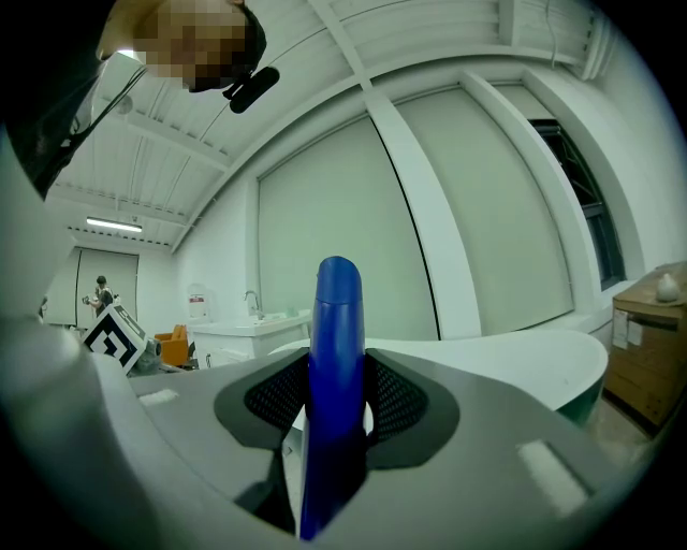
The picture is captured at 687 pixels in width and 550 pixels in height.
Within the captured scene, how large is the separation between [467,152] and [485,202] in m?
0.409

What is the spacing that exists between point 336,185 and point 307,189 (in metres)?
0.309

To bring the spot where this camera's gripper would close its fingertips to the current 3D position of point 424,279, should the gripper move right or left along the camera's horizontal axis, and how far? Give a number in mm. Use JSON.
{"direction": "right", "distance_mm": 520}

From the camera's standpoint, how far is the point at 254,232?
1.630 m

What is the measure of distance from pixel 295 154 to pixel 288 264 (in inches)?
48.53

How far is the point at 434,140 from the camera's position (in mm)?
912

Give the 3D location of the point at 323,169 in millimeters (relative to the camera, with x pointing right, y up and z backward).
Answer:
(-169, 954, -1347)

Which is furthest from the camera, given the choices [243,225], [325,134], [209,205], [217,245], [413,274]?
[209,205]

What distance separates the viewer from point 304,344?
75.8 cm

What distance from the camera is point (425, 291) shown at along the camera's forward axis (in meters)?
0.937

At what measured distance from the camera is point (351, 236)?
1.177 metres

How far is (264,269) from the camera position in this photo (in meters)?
1.569

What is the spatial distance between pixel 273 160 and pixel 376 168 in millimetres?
1251

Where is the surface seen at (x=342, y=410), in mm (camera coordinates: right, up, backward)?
(1, -73, -71)

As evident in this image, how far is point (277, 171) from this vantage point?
5.388ft

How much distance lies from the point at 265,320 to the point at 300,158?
162.9 centimetres

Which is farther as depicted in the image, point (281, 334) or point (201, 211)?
point (201, 211)

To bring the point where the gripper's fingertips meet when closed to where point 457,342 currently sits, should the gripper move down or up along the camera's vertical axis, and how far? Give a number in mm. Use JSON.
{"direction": "down", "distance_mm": 285}

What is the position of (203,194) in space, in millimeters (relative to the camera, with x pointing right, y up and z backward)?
(-2271, 1273, -2033)

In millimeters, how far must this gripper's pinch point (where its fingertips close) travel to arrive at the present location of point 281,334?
867

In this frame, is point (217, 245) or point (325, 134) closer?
point (325, 134)

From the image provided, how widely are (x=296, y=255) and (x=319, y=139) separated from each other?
48.57 inches

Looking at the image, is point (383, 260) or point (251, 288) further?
point (251, 288)

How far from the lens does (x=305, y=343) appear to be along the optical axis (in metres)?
0.773

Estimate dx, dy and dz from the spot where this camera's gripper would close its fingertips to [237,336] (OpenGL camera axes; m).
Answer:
(-0.529, -0.278, -0.614)

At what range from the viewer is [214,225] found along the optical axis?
77.79 inches

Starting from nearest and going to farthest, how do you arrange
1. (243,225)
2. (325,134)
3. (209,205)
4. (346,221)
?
(346,221), (325,134), (243,225), (209,205)
